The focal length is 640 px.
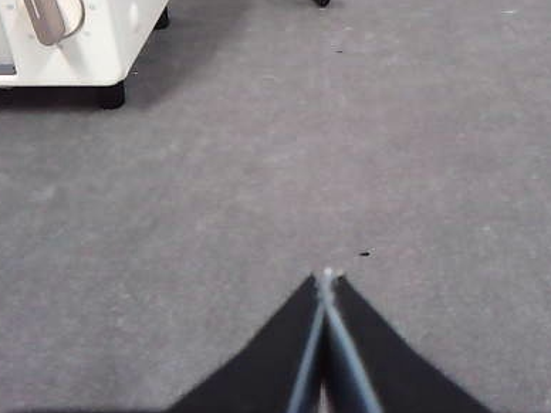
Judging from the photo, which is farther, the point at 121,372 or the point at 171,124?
the point at 171,124

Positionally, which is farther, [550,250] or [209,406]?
[550,250]

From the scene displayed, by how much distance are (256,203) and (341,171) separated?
0.188 feet

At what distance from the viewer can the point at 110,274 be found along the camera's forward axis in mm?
312

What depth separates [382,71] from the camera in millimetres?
477

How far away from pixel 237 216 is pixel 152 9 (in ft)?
0.69

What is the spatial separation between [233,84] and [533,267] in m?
0.26

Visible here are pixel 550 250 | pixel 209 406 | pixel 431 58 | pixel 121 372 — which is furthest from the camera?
pixel 431 58

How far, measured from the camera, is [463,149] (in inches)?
15.20

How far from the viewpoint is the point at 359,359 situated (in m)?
0.09

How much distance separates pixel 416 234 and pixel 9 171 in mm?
235

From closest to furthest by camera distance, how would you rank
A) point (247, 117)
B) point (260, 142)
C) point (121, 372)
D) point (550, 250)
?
point (121, 372) → point (550, 250) → point (260, 142) → point (247, 117)

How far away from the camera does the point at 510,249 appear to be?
313 mm

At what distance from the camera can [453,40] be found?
0.52 m

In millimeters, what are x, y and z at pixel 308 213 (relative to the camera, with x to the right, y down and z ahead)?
(18, 4, 342)

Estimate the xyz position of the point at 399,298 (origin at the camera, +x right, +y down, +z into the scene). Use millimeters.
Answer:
(56, 42, 290)

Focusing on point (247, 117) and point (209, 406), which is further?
point (247, 117)

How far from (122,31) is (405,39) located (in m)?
0.24

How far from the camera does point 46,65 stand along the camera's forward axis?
40.0 cm

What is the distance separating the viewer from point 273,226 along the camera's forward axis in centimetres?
33.6

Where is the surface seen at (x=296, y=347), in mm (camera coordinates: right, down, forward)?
(3, 21, 97)

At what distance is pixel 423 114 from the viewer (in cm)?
42.4

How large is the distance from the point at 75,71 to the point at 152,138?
6.1 centimetres
